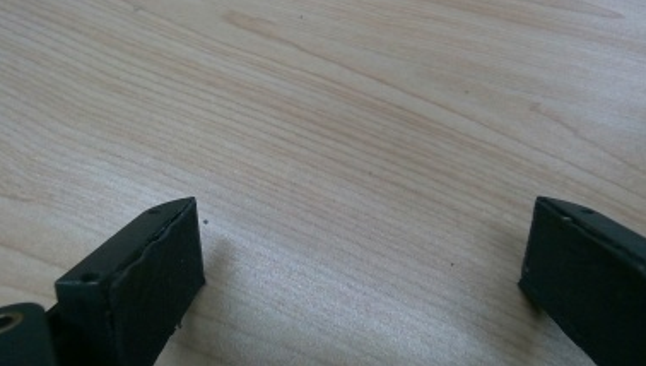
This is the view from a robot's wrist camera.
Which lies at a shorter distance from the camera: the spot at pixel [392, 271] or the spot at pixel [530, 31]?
The spot at pixel [392, 271].
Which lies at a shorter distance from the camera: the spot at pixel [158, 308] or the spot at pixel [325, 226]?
The spot at pixel [158, 308].
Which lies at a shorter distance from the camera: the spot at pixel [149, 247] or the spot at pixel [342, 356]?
The spot at pixel [149, 247].
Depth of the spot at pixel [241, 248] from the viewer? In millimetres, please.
103 mm.
